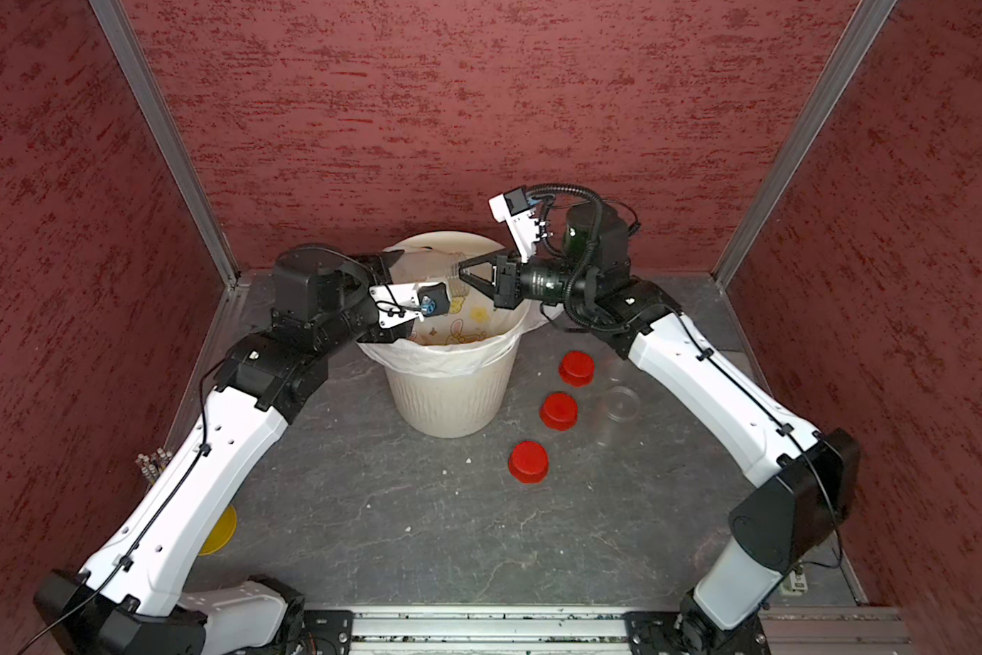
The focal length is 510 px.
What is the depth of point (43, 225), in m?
0.70
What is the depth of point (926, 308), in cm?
73.4
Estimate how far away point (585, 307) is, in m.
0.59
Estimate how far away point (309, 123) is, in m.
0.97
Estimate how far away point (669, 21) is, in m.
0.83
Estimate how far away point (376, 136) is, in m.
0.98
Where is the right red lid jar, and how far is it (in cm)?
(600, 411), 100.7 cm
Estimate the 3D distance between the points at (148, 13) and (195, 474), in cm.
79.1
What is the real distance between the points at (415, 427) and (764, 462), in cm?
62.5
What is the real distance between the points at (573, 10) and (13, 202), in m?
0.84
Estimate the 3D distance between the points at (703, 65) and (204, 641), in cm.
106.4
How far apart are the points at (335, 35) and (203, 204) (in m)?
0.48
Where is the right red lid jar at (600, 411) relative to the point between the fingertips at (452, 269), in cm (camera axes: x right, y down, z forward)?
28.9, 24.6, 30.2
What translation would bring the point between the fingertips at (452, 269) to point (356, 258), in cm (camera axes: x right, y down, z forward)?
-11.8, -0.6, -7.7
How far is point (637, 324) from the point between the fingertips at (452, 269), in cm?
26.2
